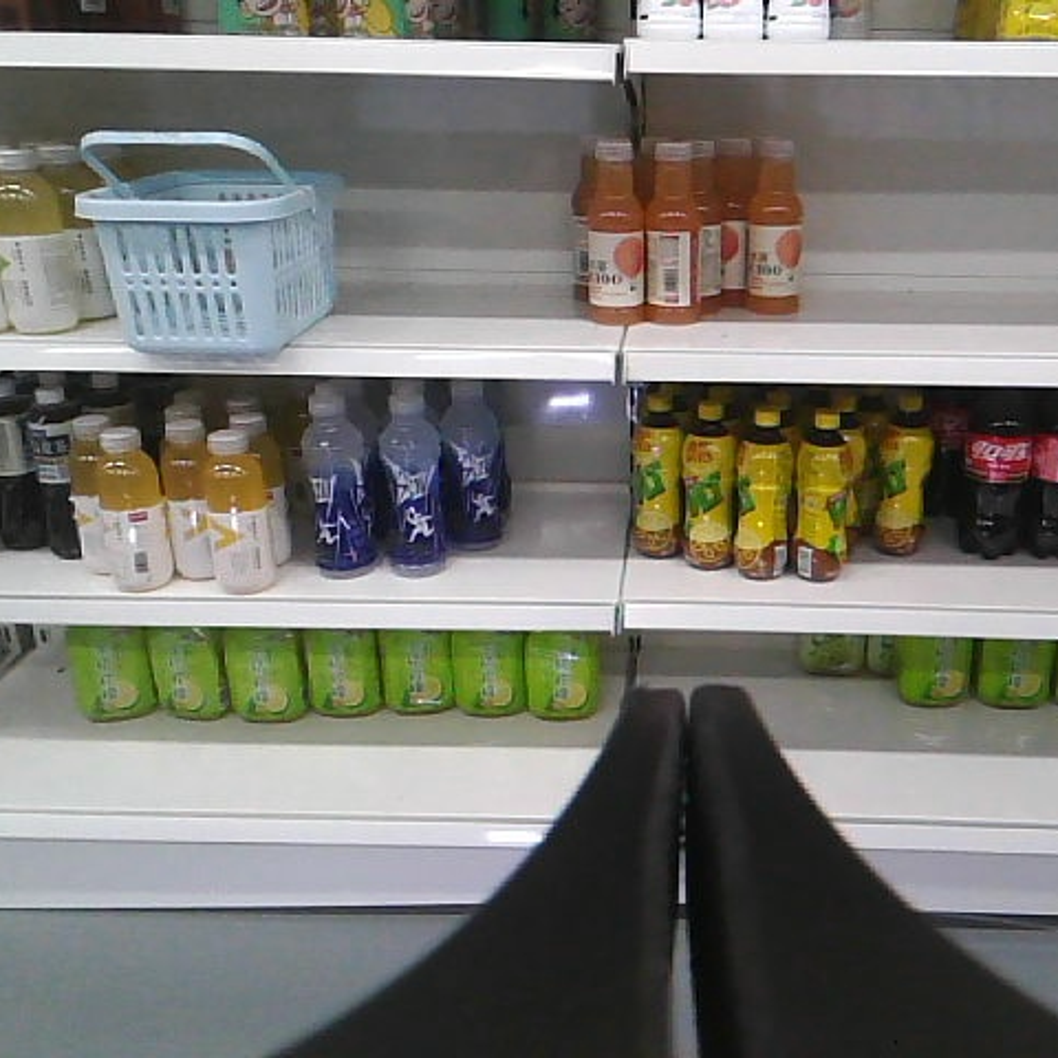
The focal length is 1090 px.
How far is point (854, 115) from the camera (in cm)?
139.1
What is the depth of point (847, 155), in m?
1.41
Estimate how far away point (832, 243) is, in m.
1.45
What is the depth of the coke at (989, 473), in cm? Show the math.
Physical span: about 7.3 cm
Opposite edges: (966, 472), (1028, 476)
Apparent span = sqrt((1028 - 966)^2 + (476 - 472)^2) = 62 px
Distance = focal length * physical span / apparent span = 1090 * 7.3 / 62 = 128.3 cm
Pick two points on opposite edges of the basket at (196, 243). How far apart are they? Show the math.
Physical span: about 24.8 cm
Opposite edges: (101, 240), (334, 248)
Apparent span = sqrt((334 - 101)^2 + (248 - 240)^2) = 233 px
